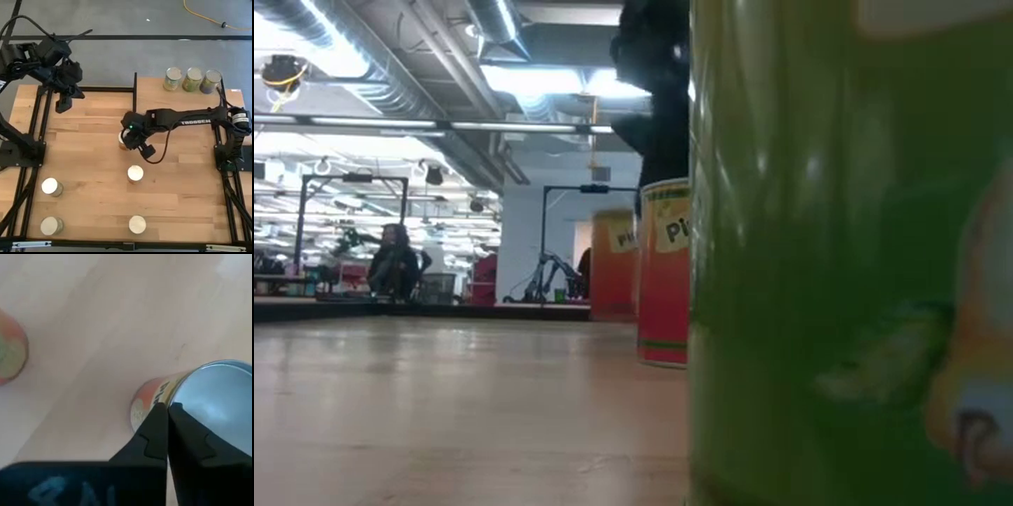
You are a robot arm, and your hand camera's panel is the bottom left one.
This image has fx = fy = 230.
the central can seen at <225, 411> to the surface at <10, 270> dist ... 21 centimeters
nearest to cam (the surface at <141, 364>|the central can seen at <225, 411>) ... the central can seen at <225, 411>
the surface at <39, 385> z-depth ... 20 centimeters
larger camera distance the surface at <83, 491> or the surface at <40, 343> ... the surface at <40, 343>
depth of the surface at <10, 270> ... 20 centimeters
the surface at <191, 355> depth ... 22 centimeters
